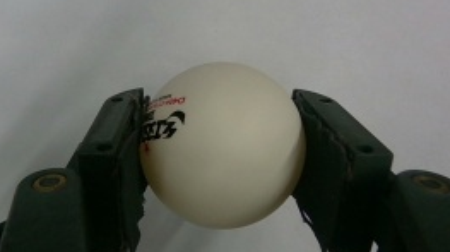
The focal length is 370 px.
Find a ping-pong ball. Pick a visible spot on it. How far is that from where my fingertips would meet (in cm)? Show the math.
Where the fingertips would meet: at (214, 132), depth ≈ 11.4 cm
Ping-pong ball: at (225, 143), depth ≈ 7.0 cm
Forward = object depth - fingertip depth = 7.0 - 11.4 = -4.4 cm
Right of the fingertips ≈ -0.2 cm
Down from the fingertips ≈ -0.1 cm
Straight-line distance = √(forward² + right² + down²) = √((-4.4)² + (-0.2)² + (-0.1)²) = 4.4 cm
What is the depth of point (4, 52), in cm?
15.3
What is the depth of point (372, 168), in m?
0.063
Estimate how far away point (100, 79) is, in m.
0.154
